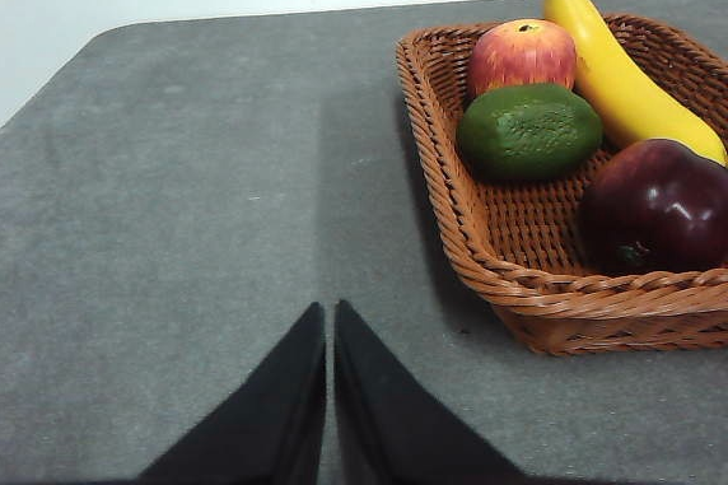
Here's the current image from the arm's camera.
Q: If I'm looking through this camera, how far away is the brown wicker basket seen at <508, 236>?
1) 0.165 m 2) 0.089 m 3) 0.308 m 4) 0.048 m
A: 3) 0.308 m
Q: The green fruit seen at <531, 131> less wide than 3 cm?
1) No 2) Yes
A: 1) No
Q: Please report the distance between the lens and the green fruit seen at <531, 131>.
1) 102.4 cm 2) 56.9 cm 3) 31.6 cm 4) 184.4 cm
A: 3) 31.6 cm
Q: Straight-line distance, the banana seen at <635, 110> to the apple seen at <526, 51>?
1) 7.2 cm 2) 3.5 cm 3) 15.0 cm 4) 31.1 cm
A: 1) 7.2 cm
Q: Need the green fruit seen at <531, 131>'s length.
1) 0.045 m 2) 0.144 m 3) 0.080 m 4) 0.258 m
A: 3) 0.080 m
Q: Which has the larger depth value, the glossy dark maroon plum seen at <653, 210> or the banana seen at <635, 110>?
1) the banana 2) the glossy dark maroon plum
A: 1) the banana
